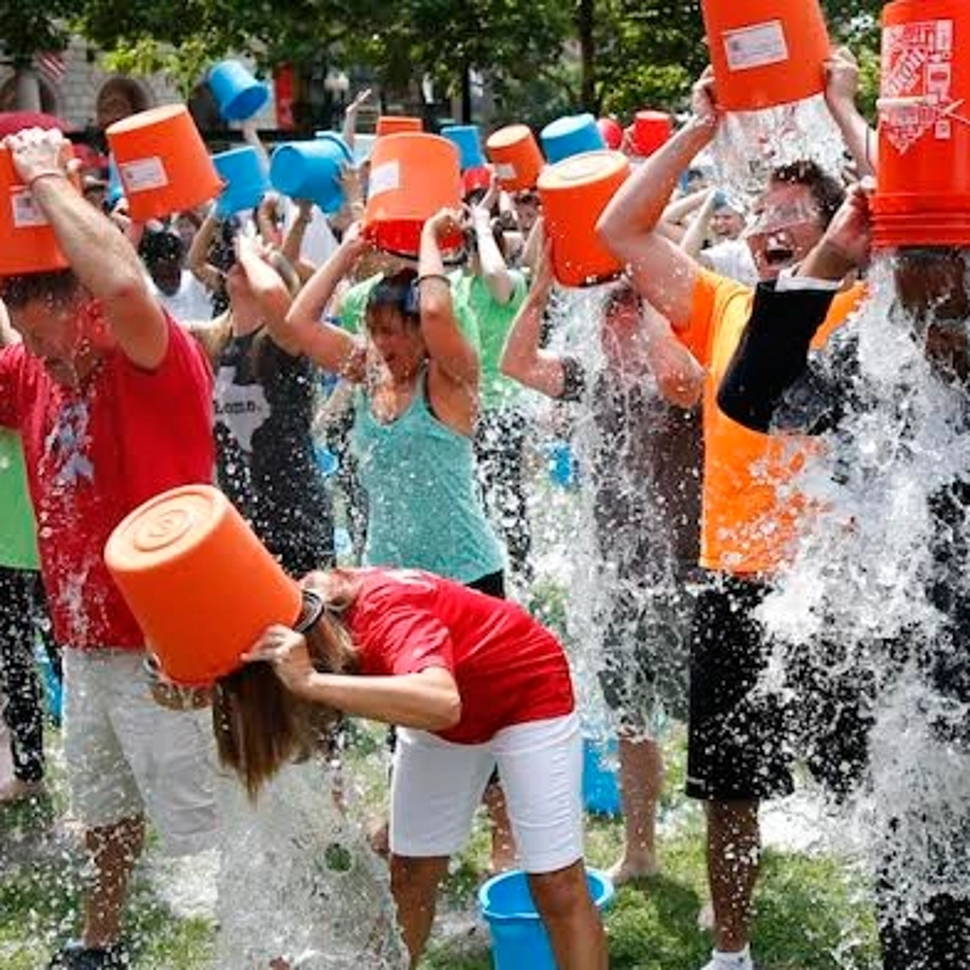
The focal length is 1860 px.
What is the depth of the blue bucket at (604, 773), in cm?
600.8
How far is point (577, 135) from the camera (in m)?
7.836
